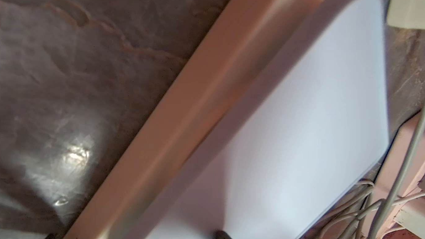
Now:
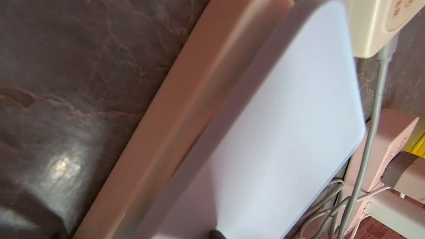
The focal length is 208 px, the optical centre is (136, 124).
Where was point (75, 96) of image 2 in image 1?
[127, 25]
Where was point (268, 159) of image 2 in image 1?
[323, 116]
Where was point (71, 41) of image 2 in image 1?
out of view
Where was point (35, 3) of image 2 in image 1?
out of view
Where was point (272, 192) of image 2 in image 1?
[318, 160]
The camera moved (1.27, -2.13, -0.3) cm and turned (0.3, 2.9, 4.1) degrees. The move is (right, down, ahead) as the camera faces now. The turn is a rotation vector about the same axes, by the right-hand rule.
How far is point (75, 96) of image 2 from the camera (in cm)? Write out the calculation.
Same point in image 1: (127, 25)
Lens distortion: small, but non-square pixels can throw off triangulation
Depth ≈ 7.3 cm
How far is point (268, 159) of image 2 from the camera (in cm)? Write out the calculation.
Same point in image 1: (323, 116)
Lens distortion: small
Without the rotation = (323, 116) rotated by (-0.3, -2.9, -4.1) degrees = (304, 105)
Disparity in y = 105 − 159 = -54 px
Pixels from centre = 105 − 124 = -19 px
Depth = (focal length × move down − pixels from centre × move ahead) ÷ disparity = (208 × (-2.13) − (-19) × (-0.3)) ÷ (-54) = (-443.04 − 5.7) ÷ (-54) = -448.74 ÷ (-54) = 8.3 cm
